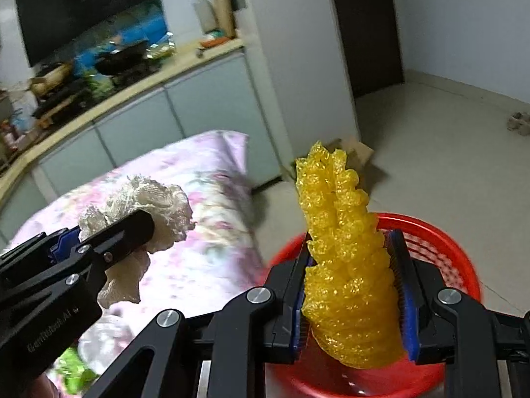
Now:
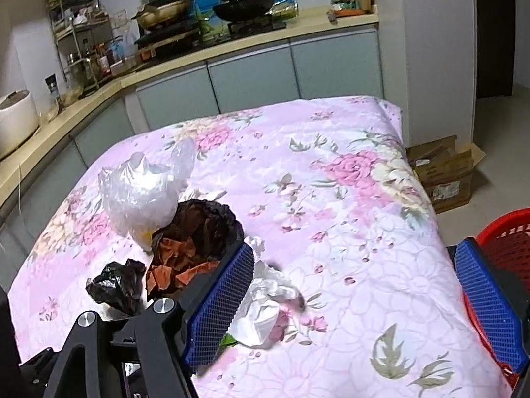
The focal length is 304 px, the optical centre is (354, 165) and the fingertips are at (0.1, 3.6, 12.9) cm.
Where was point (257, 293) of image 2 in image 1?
[101, 335]
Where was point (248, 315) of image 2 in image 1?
[100, 353]
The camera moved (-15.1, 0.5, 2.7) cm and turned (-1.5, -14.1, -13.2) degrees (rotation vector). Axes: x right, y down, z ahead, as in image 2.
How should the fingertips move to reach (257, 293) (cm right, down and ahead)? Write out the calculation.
In image 1: (101, 335)
Lens distortion: too large to triangulate
Depth by eye ≈ 21.9 cm
Right of the camera ≈ -7.8 cm
Down from the camera ≈ 10.3 cm
Offset = (right, down, depth) - fingertips = (-7.8, 10.3, 21.9) - (0.1, 3.6, 12.9) = (-7.9, 6.7, 9.0) cm
If I closed now, would that point be between the fingertips? no
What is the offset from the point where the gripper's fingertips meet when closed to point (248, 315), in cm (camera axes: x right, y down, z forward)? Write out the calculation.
In image 1: (100, 353)
Lens distortion: too large to triangulate
Depth by eye ≈ 21.2 cm
Right of the camera ≈ -8.5 cm
Down from the camera ≈ 12.0 cm
Offset = (right, down, depth) - fingertips = (-8.5, 12.0, 21.2) - (0.1, 3.6, 12.9) = (-8.6, 8.4, 8.3) cm
If I closed now, would that point be between the fingertips? no
